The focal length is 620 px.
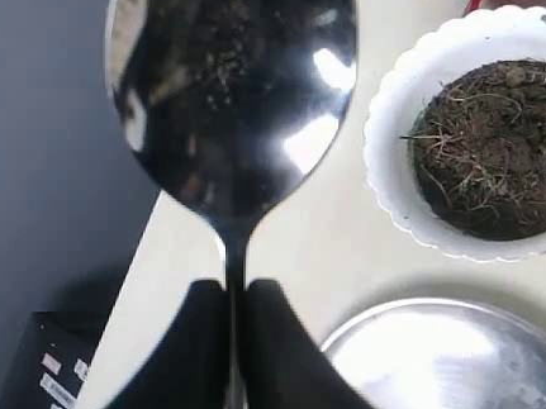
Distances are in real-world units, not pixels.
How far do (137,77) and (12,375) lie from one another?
2.943ft

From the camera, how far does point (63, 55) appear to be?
740 millimetres

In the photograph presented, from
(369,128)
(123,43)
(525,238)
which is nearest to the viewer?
(123,43)

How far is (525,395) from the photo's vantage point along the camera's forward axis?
35.4 cm

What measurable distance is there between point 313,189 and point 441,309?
12.5cm

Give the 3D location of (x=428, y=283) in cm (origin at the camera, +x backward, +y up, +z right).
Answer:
(-39.7, -4.8, 9.5)

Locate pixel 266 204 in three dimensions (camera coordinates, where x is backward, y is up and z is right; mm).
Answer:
(-110, 0, -1)

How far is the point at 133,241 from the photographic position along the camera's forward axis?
98.0cm

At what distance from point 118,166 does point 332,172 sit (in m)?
0.51

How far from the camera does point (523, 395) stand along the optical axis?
1.162 feet

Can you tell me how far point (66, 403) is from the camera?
2.684 feet

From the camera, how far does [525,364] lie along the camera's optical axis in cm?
35.4

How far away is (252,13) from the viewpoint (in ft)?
0.33

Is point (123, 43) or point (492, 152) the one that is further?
point (492, 152)

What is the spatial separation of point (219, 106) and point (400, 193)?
0.24 meters

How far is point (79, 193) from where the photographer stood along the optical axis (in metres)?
0.85

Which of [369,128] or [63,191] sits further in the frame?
[63,191]

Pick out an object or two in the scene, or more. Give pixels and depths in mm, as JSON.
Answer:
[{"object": "spoon", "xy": [229, 77], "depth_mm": 104}]
